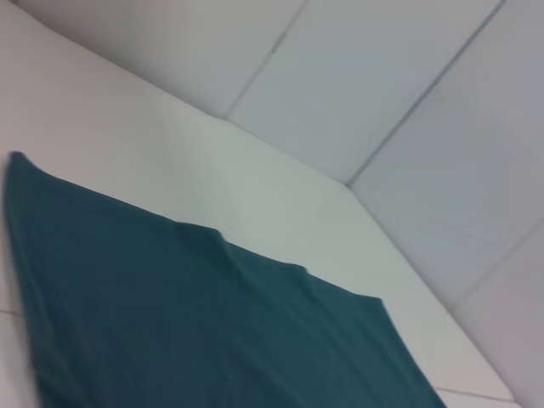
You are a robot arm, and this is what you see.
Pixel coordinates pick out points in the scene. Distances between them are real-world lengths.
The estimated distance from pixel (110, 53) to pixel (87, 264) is 21.3 inches.
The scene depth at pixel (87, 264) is 16.3 inches.
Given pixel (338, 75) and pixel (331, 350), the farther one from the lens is pixel (338, 75).
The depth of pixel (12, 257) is 14.6 inches.
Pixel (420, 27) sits 41.1 inches from the camera.
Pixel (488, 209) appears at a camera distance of 38.9 inches.
